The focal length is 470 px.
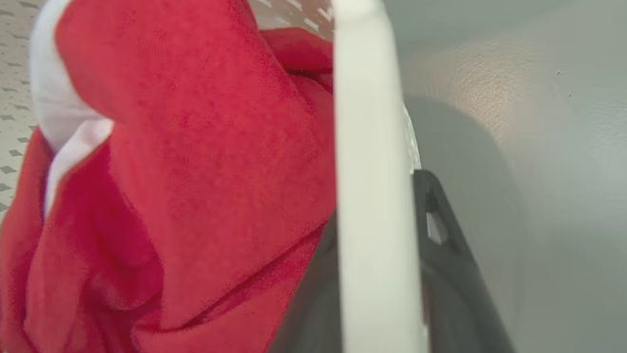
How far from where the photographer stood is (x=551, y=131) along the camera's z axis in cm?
26.8

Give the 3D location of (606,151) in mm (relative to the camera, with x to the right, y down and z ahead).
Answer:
(179, -15, 258)

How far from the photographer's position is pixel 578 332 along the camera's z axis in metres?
0.236

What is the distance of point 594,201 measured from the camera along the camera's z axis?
10.05 inches

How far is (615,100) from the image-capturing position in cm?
26.0

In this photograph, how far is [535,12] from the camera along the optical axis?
28.5 centimetres

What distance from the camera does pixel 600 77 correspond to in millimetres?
265

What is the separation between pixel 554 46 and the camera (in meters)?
0.279

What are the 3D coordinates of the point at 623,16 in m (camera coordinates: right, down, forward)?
(0.194, -0.102, 0.261)

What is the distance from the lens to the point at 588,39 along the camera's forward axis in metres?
0.270

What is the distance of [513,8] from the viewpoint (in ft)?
0.961
